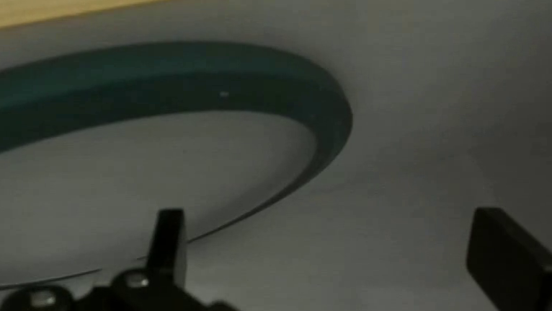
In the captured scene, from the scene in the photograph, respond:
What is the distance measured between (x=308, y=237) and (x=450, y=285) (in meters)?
0.120

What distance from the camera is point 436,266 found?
43.4 centimetres

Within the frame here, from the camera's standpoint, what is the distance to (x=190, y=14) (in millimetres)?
158

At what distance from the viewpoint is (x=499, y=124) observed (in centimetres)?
41.9

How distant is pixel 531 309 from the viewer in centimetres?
13.3

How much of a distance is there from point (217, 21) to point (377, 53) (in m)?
0.086

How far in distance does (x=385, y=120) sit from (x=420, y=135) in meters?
0.063

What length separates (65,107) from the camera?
161mm

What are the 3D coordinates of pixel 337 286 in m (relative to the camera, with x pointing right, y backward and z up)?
(0.047, -0.411, -0.101)

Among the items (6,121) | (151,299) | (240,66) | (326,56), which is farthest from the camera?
(326,56)

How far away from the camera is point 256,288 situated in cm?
39.6

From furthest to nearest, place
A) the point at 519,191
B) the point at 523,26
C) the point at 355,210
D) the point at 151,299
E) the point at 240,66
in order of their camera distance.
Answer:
the point at 519,191, the point at 355,210, the point at 523,26, the point at 240,66, the point at 151,299

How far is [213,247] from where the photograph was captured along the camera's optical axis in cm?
40.1

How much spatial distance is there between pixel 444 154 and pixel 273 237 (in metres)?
0.159

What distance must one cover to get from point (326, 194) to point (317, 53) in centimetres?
23.7

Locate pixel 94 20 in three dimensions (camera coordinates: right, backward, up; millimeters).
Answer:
(-50, -144, 37)

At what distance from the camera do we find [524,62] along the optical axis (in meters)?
0.301

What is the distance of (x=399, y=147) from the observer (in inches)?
15.06

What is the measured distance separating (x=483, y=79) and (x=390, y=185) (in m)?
0.163

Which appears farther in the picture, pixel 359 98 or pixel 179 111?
pixel 359 98

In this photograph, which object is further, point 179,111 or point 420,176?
point 420,176

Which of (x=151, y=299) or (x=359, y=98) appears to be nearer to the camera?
(x=151, y=299)

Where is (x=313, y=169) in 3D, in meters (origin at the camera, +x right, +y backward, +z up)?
(0.022, -0.326, -0.009)
